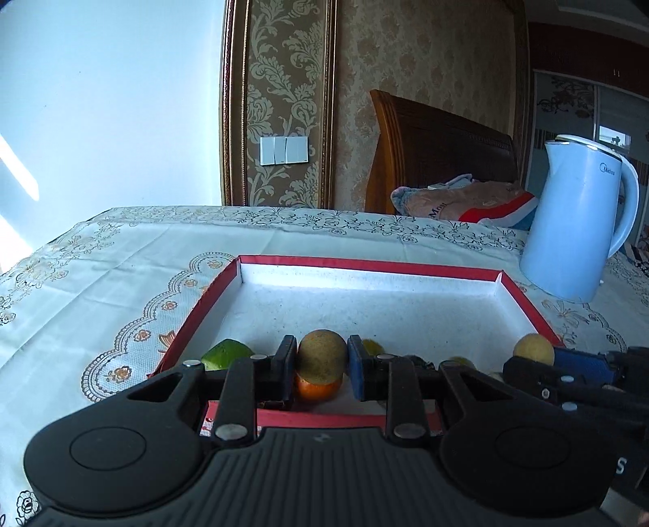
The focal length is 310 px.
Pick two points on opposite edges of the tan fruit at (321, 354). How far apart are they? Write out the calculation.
Physical size ≈ 2.7 cm
Opposite edges: (319, 384), (323, 329)
Size in pixels = √((323 - 319)² + (384 - 329)²) = 55 px
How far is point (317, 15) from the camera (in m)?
0.770
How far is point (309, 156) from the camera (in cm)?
99.2
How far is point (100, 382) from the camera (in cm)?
19.2
